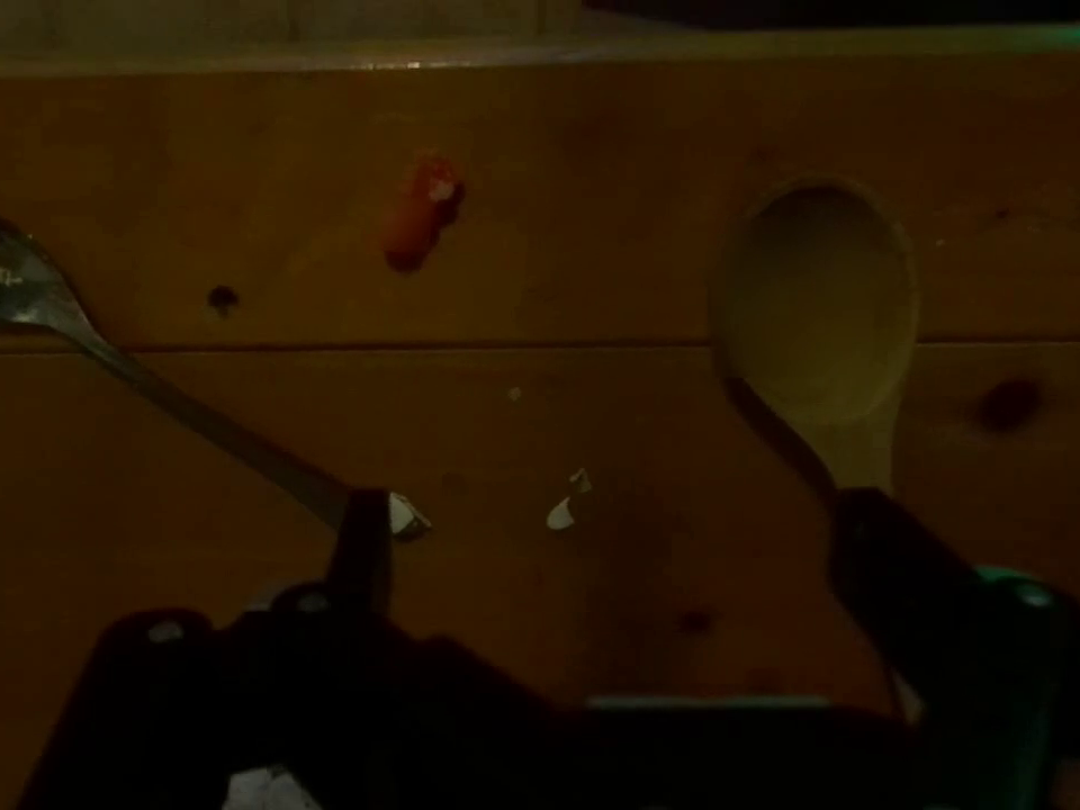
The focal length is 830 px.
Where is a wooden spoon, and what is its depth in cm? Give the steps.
Position in the image: (812, 296)
Opposite edges: (794, 432), (835, 183)
Span in the image = sqrt((835 - 794)^2 + (432 - 183)^2) = 252 px
Physical span ≈ 7.2 cm
Depth = focal length * physical span / span in the image = 830 * 7.2 / 252 = 23.7 cm
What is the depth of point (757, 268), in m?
0.236
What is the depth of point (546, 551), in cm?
28.4
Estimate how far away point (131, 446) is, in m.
0.277
